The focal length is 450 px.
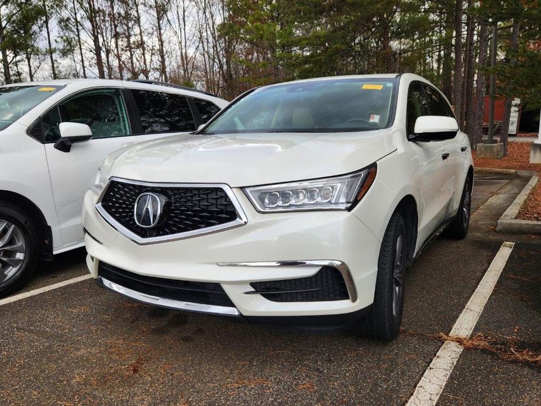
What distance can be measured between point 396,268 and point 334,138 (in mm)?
886

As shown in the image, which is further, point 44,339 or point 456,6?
point 456,6

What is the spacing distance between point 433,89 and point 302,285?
3.09 metres

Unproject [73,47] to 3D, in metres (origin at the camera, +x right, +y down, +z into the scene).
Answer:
(-8.58, -6.78, 19.55)

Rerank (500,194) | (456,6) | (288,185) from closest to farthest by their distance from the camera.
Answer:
(288,185) → (500,194) → (456,6)

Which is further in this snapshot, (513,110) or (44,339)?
(513,110)

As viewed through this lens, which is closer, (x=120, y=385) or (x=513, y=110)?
(x=120, y=385)

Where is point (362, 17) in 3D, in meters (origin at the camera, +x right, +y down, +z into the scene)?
(3.89, -7.82, 18.86)

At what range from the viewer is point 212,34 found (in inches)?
1072

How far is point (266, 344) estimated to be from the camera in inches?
107

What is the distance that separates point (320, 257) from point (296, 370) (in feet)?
2.41

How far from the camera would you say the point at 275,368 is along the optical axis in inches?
96.8

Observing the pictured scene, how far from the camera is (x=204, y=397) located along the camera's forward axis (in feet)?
7.24

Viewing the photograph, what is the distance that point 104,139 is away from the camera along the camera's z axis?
13.9ft

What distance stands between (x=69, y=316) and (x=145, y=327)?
0.61 meters

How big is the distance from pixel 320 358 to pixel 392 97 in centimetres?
194

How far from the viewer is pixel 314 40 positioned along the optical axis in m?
19.9

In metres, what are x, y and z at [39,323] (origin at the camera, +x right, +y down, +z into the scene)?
(-1.56, 0.81, 3.03)

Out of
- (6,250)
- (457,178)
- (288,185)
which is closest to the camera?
(288,185)

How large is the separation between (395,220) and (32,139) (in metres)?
2.94

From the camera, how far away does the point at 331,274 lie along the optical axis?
216 centimetres

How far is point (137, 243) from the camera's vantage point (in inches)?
92.9

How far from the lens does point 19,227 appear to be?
11.4 ft
